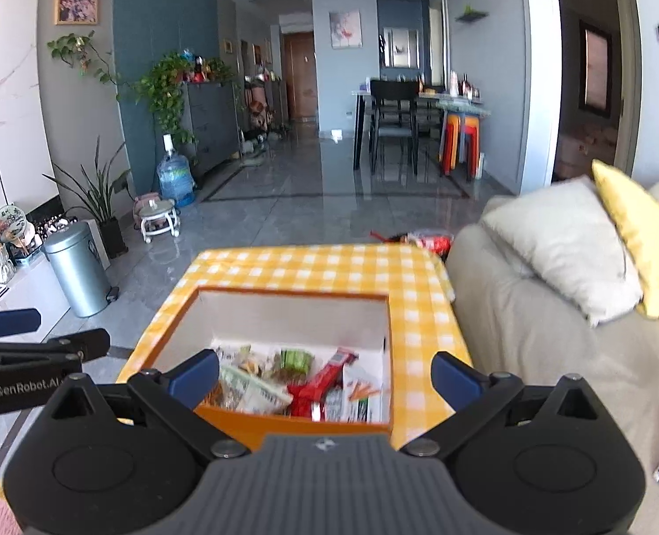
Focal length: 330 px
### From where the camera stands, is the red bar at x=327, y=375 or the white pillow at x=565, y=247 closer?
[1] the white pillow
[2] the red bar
[2]

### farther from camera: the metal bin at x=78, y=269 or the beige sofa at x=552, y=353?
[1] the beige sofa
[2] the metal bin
[2]

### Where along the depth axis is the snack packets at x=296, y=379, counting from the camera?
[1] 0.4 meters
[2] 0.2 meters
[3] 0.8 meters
[1]

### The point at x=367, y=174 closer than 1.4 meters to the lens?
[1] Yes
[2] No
[2]

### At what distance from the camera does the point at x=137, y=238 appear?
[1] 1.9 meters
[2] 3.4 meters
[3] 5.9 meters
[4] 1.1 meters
[1]

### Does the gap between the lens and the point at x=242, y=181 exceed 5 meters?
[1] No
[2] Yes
[1]

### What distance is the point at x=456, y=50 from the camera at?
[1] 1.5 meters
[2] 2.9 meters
[2]

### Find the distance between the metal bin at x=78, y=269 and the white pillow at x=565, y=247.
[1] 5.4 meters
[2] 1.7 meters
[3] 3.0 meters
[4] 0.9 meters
[2]

